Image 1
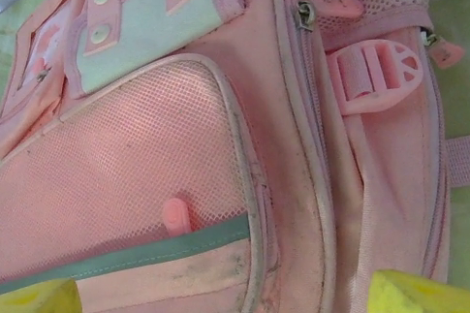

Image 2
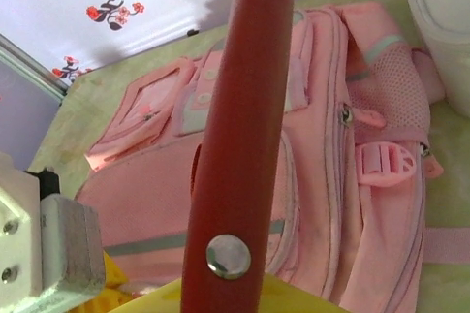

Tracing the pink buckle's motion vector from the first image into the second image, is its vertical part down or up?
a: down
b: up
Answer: a
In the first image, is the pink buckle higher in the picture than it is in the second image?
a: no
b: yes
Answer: b
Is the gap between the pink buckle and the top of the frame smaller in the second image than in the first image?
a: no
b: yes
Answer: a
